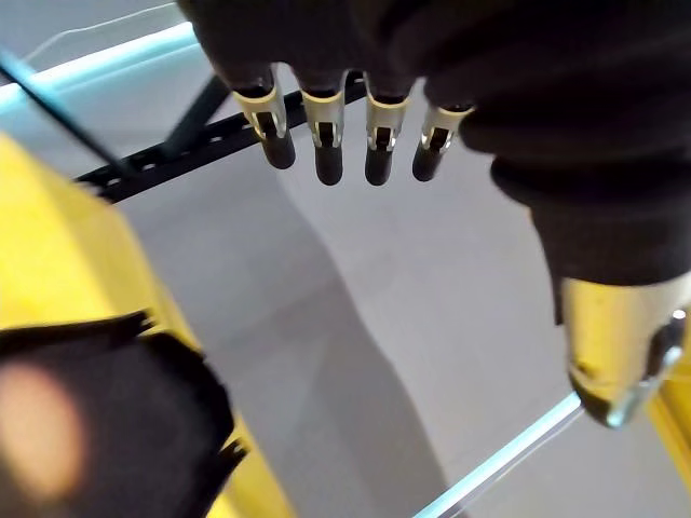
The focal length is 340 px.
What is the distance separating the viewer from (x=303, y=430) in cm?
75.7

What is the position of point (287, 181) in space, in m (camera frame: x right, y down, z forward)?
(-0.158, -0.239, 0.830)

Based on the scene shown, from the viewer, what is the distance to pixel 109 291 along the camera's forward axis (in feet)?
1.062

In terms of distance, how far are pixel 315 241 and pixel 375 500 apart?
607 mm

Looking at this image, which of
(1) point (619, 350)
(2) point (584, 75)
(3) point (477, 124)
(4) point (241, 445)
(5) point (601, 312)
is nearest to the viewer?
(2) point (584, 75)

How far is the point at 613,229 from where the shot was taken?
0.094 m

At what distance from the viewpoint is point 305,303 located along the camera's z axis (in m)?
0.795

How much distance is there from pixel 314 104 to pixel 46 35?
3.443ft

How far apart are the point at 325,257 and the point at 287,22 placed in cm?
75.0

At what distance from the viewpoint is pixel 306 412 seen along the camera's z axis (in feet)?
2.502

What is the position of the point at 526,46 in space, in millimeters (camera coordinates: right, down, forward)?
(32, -42, 62)

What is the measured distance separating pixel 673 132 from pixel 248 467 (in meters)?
0.449

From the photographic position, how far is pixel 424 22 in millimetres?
64

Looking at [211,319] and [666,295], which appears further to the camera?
[211,319]

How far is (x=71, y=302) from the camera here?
273 mm

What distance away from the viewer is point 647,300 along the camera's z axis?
15.6 cm

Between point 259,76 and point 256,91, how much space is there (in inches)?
0.54

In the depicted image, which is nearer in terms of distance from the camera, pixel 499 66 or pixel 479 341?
pixel 499 66

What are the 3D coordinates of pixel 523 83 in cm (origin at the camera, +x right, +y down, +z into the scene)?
(3.5, -4.0, 6.9)

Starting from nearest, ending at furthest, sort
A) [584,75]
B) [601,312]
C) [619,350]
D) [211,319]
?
[584,75]
[601,312]
[619,350]
[211,319]

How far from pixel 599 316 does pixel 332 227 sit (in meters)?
0.730

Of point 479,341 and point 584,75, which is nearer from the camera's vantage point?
point 584,75

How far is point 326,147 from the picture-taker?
0.601 ft
